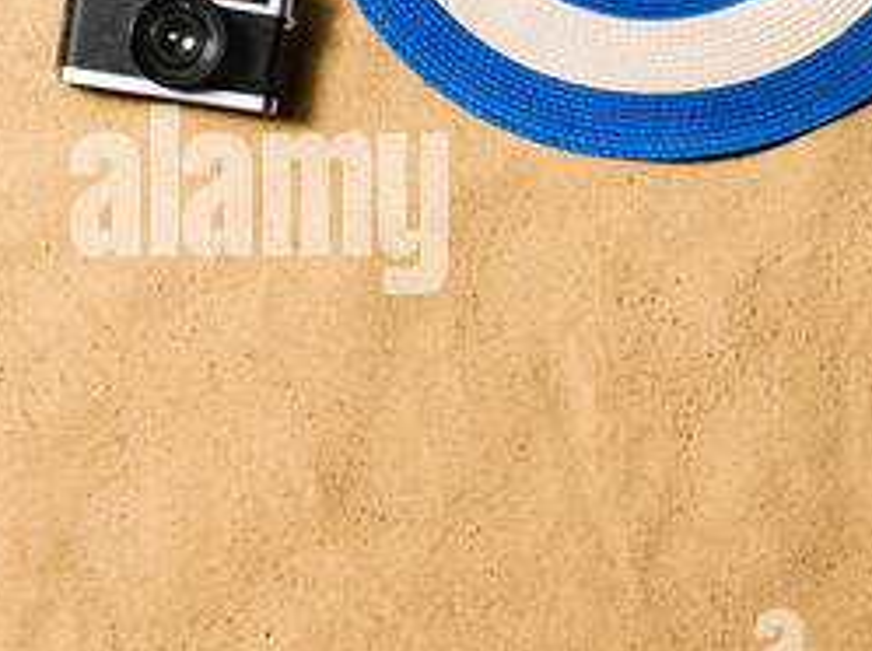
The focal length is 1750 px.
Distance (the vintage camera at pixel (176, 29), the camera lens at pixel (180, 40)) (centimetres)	0.6
